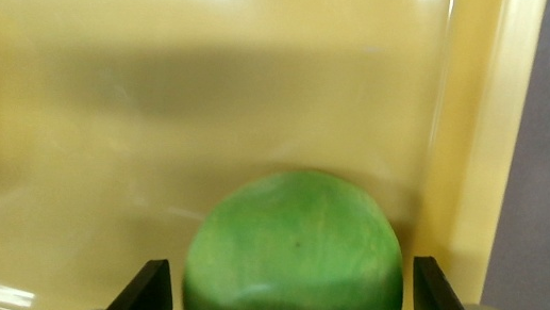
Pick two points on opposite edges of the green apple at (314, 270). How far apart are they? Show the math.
True span ≈ 7.0 cm
Endpoints: (185, 270), (401, 270)
Span in the image = 401 − 185 = 216 px
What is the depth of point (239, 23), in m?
0.172
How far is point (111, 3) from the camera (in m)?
0.180
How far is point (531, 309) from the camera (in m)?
0.175
